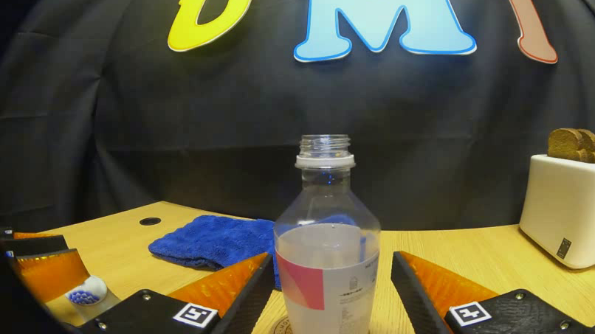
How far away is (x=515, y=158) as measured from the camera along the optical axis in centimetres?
29.2

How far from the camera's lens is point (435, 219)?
37.2 cm

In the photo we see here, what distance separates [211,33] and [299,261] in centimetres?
60.9

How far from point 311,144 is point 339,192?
0.096 ft

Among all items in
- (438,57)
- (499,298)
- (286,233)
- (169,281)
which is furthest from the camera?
(438,57)

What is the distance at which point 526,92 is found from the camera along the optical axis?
0.258 metres

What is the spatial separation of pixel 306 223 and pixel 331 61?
0.391 m

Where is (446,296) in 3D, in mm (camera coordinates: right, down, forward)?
(65, 70, 78)

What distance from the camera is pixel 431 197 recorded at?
370 millimetres

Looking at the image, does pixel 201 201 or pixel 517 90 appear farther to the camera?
pixel 201 201

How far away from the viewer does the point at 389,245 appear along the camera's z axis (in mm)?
345

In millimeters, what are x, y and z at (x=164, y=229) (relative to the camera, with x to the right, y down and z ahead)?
(-289, 152, 433)

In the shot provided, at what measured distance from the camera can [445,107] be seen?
335mm

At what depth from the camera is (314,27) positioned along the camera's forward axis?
15.85 inches

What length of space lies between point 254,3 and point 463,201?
0.685m

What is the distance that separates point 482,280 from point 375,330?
0.152 m

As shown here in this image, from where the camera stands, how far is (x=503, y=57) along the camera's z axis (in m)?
0.265

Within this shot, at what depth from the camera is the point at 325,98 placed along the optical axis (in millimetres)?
416

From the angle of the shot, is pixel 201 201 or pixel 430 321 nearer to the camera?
pixel 430 321

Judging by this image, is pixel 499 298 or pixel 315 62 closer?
pixel 499 298

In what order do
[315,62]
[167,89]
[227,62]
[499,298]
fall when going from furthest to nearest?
[167,89], [227,62], [315,62], [499,298]

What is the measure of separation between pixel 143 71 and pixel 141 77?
0.021 metres

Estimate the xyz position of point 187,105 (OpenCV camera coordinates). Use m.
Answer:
(-0.282, -0.171, 0.535)
